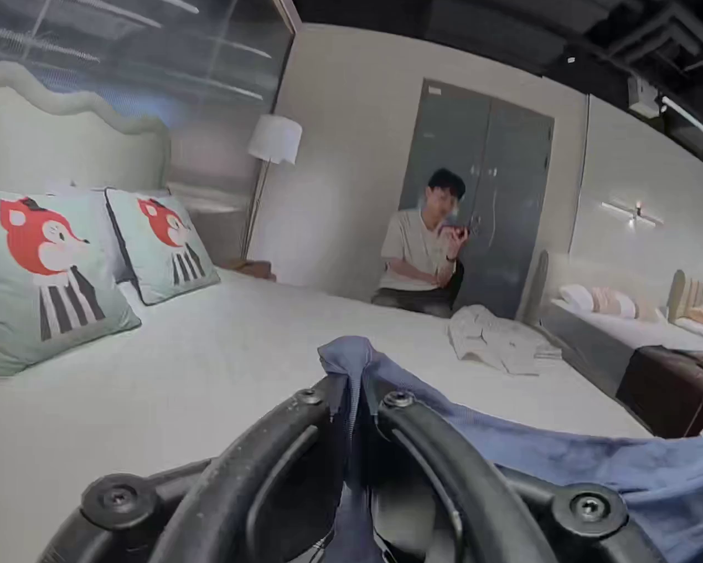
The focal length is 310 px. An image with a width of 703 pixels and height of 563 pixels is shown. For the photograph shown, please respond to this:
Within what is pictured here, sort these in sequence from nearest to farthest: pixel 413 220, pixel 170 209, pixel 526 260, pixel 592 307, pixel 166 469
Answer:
pixel 166 469, pixel 170 209, pixel 413 220, pixel 592 307, pixel 526 260

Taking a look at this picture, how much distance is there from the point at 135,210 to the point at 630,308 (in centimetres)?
373.1

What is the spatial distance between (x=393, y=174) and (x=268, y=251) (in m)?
1.399

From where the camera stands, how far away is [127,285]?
2.989ft

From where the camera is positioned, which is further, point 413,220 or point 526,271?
point 526,271

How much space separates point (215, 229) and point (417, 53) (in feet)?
8.233

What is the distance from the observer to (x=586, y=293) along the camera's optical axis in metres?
2.358

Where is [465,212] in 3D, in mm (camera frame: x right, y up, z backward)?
(1082, 641, -2809)

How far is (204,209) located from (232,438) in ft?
6.278

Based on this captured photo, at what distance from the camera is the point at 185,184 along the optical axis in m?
1.702

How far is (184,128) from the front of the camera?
151.3 centimetres

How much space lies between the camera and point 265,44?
210.3 cm

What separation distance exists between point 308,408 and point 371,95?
312.0 centimetres

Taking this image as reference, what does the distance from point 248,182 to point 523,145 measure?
8.808 ft

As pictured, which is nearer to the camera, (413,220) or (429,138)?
(413,220)

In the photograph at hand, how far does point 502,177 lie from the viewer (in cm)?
271.1

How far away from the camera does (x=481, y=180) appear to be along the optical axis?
8.977 ft

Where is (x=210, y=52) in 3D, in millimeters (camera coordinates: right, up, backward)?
(-894, 1382, -1466)

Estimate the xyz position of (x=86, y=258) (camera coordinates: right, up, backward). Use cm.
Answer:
(-62.9, 3.4, -57.4)

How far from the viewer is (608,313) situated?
2.251 metres

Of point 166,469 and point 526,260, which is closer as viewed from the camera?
point 166,469

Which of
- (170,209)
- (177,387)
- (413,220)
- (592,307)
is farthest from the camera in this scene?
(592,307)

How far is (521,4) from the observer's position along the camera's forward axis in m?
1.508
